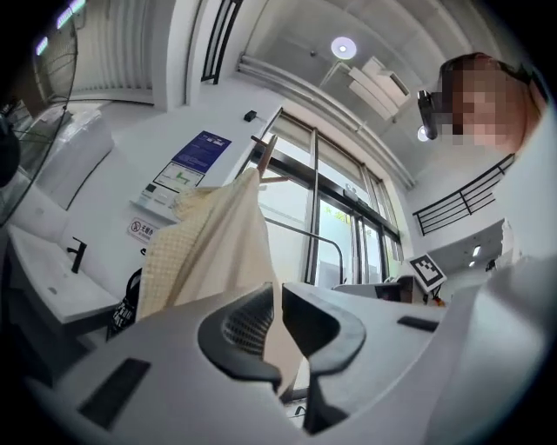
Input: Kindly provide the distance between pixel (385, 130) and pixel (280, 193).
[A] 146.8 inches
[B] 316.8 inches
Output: A
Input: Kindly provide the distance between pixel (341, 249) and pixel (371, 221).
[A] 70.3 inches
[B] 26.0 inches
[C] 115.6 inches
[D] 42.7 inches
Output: D
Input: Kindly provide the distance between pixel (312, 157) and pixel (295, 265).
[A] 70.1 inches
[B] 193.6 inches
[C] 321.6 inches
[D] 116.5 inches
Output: A
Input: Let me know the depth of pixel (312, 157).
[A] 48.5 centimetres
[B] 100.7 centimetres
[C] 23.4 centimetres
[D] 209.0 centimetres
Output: D
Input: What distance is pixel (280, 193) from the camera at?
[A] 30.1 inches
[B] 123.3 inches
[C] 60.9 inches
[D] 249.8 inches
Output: C
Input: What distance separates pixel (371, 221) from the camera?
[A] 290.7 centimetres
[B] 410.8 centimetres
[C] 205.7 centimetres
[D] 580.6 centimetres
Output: C
